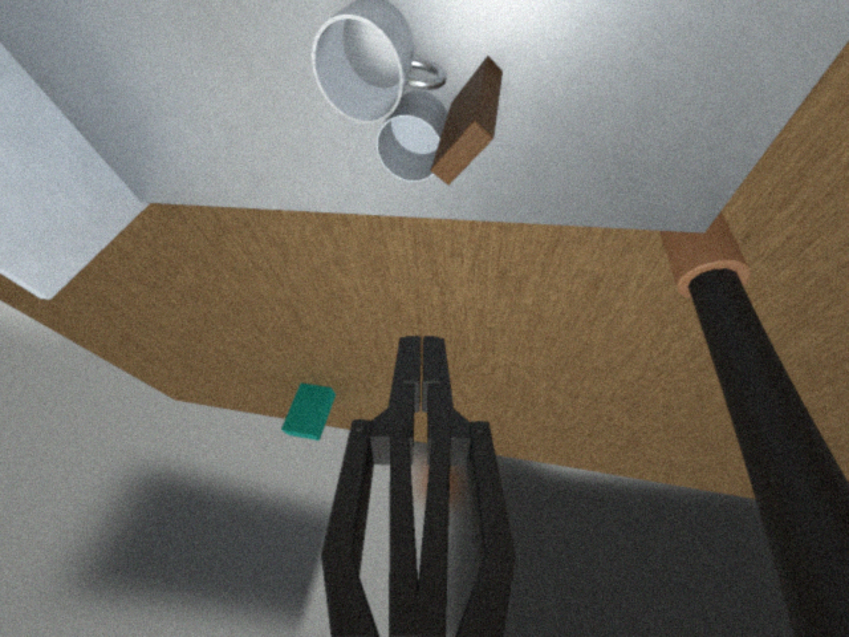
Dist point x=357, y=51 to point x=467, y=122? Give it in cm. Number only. 19.2
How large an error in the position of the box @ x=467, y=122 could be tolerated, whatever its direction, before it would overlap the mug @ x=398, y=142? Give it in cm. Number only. 0.8
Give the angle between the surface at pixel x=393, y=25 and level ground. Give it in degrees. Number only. 88
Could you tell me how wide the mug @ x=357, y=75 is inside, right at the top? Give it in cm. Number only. 8.6
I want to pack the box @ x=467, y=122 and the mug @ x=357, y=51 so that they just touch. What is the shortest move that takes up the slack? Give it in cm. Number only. 2.3
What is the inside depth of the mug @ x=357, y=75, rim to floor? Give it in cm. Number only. 7.4
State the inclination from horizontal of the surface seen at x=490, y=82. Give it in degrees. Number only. 90
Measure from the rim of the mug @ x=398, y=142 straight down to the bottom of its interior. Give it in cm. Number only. 6.1
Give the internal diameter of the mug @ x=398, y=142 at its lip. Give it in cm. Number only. 7.6
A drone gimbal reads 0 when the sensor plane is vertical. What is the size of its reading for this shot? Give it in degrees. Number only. 34
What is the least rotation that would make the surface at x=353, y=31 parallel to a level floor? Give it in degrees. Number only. 0
